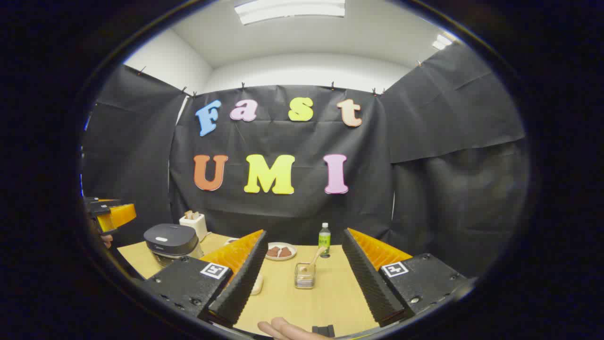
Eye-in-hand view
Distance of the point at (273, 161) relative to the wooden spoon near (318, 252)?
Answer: 78.3 centimetres
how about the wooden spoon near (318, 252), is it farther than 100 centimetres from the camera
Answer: No
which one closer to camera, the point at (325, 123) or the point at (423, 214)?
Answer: The point at (423, 214)
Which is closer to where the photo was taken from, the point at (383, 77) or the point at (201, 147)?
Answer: The point at (201, 147)
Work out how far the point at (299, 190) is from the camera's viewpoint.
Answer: 104.9 centimetres
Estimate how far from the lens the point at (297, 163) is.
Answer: 109.1 centimetres
